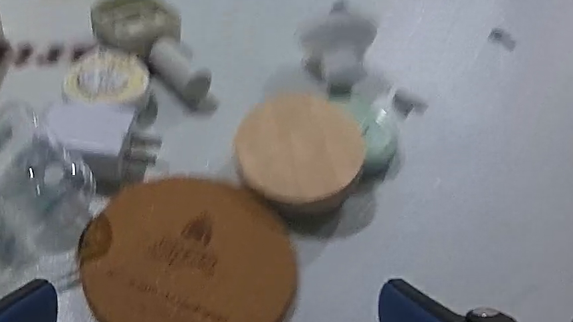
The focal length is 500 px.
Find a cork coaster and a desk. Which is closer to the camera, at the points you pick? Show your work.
Cork coaster: pixel (188, 272), depth ≈ 21.4 cm
Desk: pixel (513, 111), depth ≈ 32.9 cm
Comparison: 21.4 < 32.9
Closer to the camera: cork coaster
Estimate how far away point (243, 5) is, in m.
0.382
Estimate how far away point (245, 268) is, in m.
0.217
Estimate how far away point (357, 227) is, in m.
0.248
